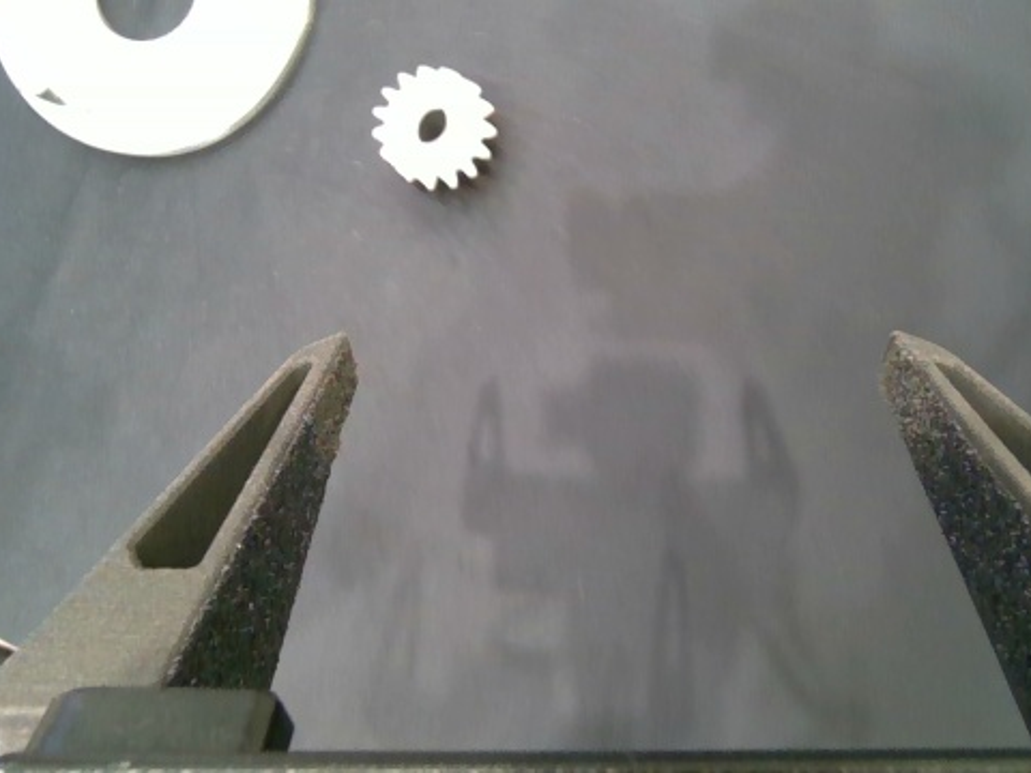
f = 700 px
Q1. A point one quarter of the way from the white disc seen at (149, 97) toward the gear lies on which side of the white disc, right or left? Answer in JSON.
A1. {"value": "right"}

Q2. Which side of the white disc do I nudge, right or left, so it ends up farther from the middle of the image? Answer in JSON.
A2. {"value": "right"}

